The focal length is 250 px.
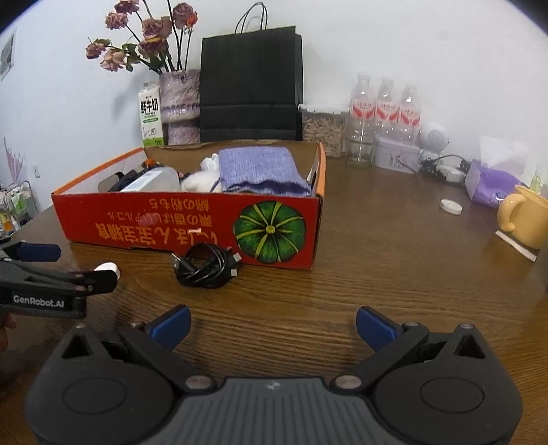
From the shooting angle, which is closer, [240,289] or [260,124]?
[240,289]

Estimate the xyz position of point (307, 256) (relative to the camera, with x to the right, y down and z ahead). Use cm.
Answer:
(2.8, 0.8, 21.6)

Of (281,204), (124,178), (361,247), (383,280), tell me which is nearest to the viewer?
(281,204)

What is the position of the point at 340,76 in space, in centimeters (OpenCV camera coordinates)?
(17.2, -45.0, 54.6)

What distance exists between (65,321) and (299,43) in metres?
0.690

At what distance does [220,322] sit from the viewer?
7.05 inches

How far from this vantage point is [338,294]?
0.204 meters

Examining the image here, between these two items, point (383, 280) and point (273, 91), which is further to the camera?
point (273, 91)

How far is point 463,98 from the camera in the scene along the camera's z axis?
1.522 feet

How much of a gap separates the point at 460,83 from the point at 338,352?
2.468ft

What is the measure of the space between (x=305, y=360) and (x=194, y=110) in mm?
668

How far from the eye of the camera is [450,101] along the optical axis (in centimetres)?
48.7

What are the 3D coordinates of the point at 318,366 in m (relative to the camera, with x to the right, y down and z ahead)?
(0.028, 0.076, 0.149)

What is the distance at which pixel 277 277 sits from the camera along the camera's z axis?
0.724ft

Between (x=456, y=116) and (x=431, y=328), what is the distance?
66.1cm

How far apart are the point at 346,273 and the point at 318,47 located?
24.55 inches

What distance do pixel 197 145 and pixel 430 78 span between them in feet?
2.020

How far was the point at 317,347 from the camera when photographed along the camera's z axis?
16.1 cm

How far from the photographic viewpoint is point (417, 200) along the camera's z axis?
0.377m

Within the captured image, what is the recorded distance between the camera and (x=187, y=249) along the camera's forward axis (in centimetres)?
23.3

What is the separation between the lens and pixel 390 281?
21.4 centimetres

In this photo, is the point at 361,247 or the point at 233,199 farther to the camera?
the point at 361,247

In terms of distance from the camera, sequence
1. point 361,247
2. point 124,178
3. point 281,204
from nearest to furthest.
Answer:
1. point 281,204
2. point 361,247
3. point 124,178
